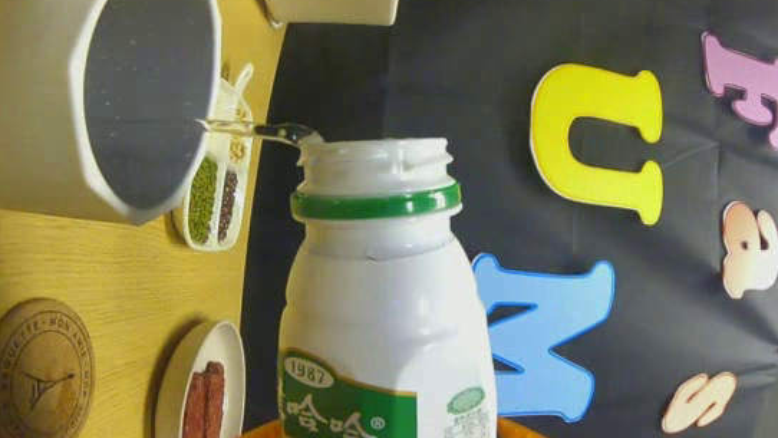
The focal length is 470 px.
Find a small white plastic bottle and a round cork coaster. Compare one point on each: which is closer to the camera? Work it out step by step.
Small white plastic bottle: pixel (385, 389), depth ≈ 8.7 cm
Round cork coaster: pixel (35, 358), depth ≈ 15.5 cm
Comparison: 8.7 < 15.5
Answer: small white plastic bottle
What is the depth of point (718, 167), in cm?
64.6
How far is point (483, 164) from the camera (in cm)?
60.8
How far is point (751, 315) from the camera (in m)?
0.637
